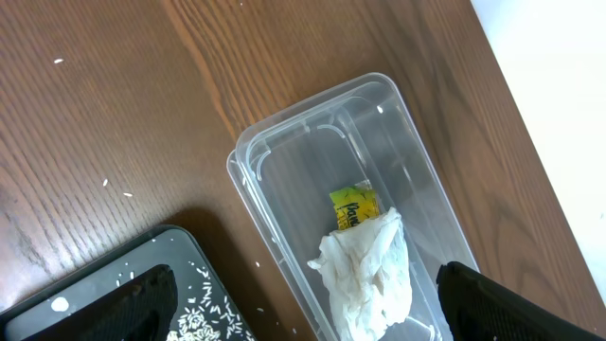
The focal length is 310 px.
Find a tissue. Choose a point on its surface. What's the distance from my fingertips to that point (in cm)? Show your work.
Where the fingertips would meet: at (301, 280), depth ≈ 9.5 cm
Tissue: at (361, 264), depth ≈ 29.6 cm
Forward = object depth - fingertip depth = 29.6 - 9.5 = 20.1 cm
Right of the fingertips ≈ 5.5 cm
Down from the fingertips ≈ 5.6 cm
Distance = √(forward² + right² + down²) = √(20.1² + 5.5² + 5.6²) = 21.6 cm
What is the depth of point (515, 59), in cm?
38.5
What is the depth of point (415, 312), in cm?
35.1
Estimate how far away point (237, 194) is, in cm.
30.4
